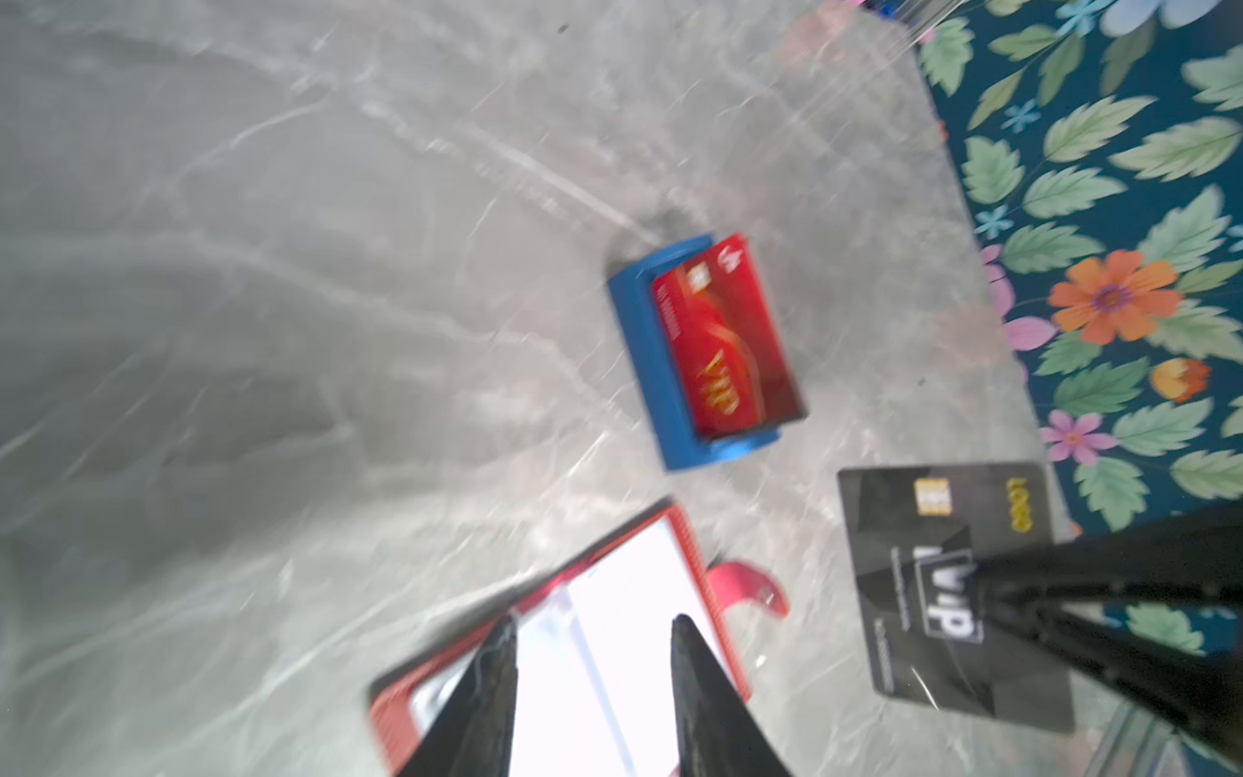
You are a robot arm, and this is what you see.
- Taking image rows numbered from the top, is the row of the red VIP card at (740,386) minus the row of the dark VIP card at (929,519) positive or negative?
- negative
- Under the rule 'ignore the red VIP card at (740,386) unless it is the farther of it and the dark VIP card at (929,519) from the lens', is the red VIP card at (740,386) ignored?
- no
- In a horizontally flipped, selfie-style version of this photo, is the dark VIP card at (929,519) on the right or left?
- left
- Making a two-panel strip of the red VIP card at (740,386) and the dark VIP card at (929,519) arranged as they are in the photo, which panel goes on the left, the red VIP card at (740,386) or the dark VIP card at (929,519)?
- the red VIP card
- If the photo is rotated 90 degrees clockwise, which ends up farther left: the red VIP card at (740,386) or the dark VIP card at (929,519)?
- the dark VIP card
